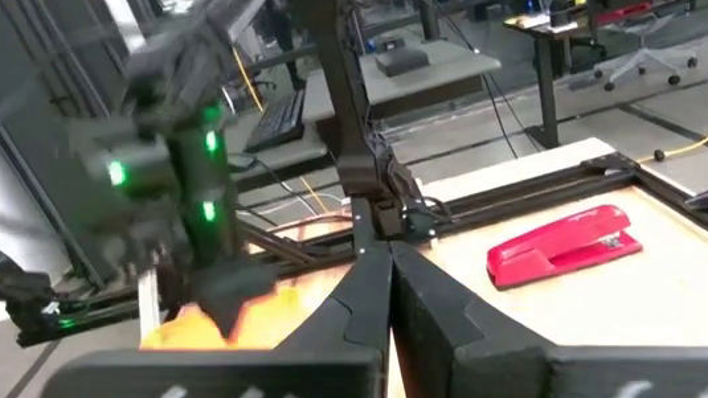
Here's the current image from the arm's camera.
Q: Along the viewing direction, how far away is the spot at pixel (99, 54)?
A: It's roughly 278.5 centimeters from the lens.
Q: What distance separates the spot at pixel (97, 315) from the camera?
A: The camera is 70.0 centimeters from the spot at pixel (97, 315).
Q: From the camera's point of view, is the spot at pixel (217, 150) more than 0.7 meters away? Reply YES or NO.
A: NO
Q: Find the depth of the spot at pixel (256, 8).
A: Somewhere near 39.1 centimeters.
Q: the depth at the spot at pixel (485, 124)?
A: 323.0 centimeters, roughly.
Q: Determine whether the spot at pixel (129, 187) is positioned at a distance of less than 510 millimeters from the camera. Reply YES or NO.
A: YES
